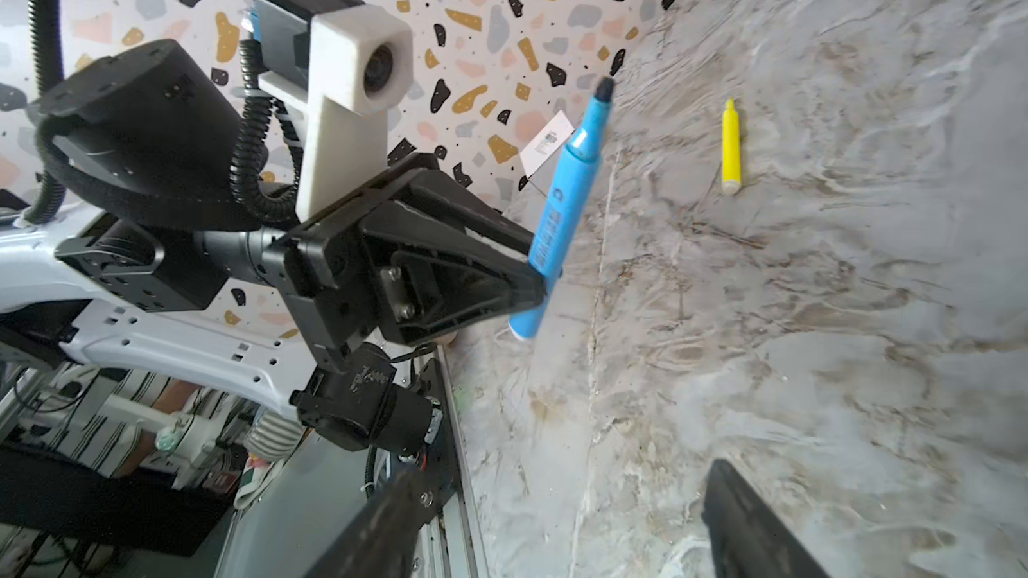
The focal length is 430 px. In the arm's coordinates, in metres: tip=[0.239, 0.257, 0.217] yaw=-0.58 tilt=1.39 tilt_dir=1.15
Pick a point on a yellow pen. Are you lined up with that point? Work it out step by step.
Yellow pen: at (732, 183)
Spot straight below the gripper: below the image
Gap right in the image ≈ 0.041 m
Gap up in the image ≈ 0.280 m
Image right, in the arm's axes = (cos(yaw), sin(yaw)) = (cos(-0.58), sin(-0.58)) = (0.836, -0.548)
Image up, in the arm's axes = (-sin(yaw), cos(yaw)) = (0.548, 0.836)
Move = gap right × image right + gap up × image up = 0.041 × (0.836, -0.548) + 0.280 × (0.548, 0.836) = (0.188, 0.212) m
Goal = tip + move = (0.239, 0.257) + (0.188, 0.212) = (0.427, 0.469) m
Distance to move = √(0.188² + 0.212²) = 0.283 m
Lined up (within 0.02 m)? 0.283 ≥ 0.02, so no
